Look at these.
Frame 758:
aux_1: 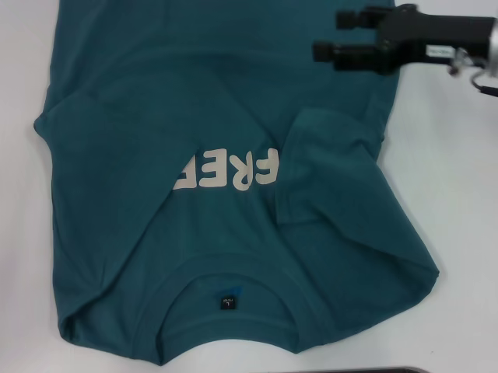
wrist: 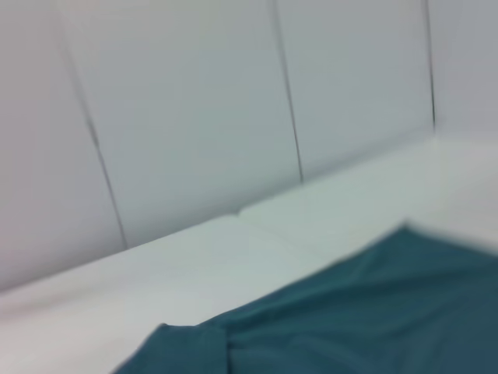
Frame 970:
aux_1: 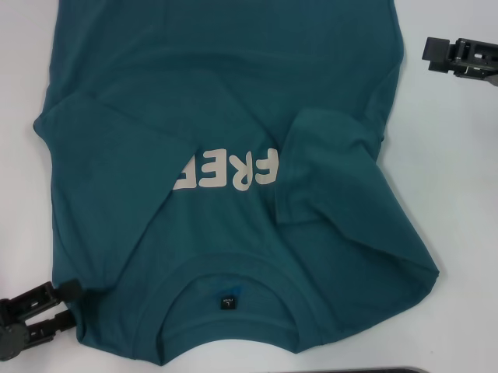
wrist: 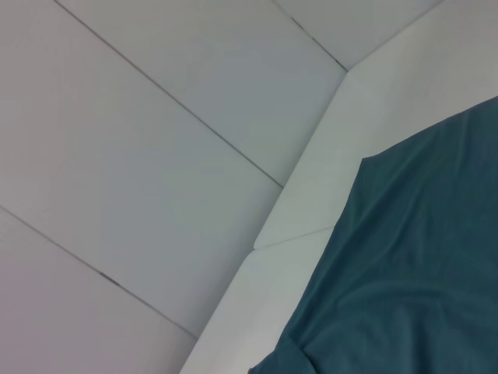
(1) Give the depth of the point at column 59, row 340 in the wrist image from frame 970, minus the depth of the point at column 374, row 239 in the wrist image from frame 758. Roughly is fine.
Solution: 0.22 m
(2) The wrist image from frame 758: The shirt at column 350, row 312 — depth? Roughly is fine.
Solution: around 0.53 m
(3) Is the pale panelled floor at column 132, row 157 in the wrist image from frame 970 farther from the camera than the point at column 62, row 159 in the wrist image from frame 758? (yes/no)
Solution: yes
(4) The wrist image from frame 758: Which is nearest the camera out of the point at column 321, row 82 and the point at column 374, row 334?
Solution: the point at column 374, row 334
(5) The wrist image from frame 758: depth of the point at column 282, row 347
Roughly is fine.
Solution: around 0.49 m
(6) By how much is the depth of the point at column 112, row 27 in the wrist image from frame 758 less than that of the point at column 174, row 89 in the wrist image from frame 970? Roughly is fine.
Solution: 0.27 m
